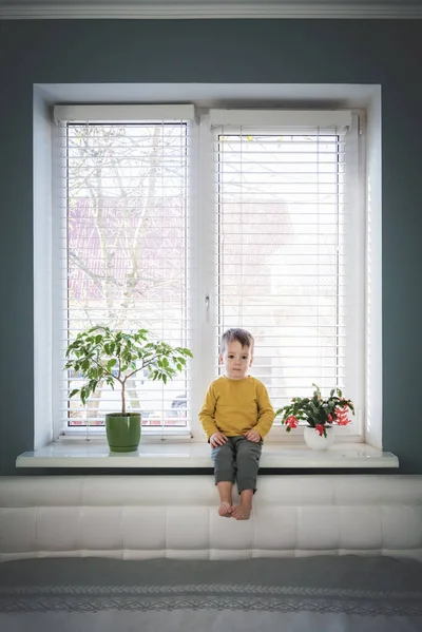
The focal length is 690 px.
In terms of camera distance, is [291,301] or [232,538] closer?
[232,538]

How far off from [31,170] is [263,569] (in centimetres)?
177

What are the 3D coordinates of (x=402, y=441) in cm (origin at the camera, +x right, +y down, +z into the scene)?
(78, 51, 282)

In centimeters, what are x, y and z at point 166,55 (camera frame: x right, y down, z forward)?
(-18, -105, 279)

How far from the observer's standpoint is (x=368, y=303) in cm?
298

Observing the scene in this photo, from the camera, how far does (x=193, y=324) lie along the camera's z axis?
3029 millimetres

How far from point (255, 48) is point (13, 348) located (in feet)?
5.13

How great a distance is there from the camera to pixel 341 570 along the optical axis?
7.45 ft

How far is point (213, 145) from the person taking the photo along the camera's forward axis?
3023mm

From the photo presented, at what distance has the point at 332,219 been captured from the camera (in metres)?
3.04

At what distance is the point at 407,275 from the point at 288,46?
3.42ft

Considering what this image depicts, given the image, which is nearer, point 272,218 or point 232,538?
point 232,538

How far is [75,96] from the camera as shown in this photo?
116 inches

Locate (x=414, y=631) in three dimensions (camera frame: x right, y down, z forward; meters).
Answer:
(0.55, 0.86, 1.88)

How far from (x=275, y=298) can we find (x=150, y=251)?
0.59 metres

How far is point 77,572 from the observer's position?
2.28 metres

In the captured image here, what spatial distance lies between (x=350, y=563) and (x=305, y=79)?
185cm

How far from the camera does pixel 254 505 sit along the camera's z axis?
2.57 metres

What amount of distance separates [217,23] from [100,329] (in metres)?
1.32

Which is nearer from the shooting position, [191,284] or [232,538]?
[232,538]

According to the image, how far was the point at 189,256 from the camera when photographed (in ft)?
9.92
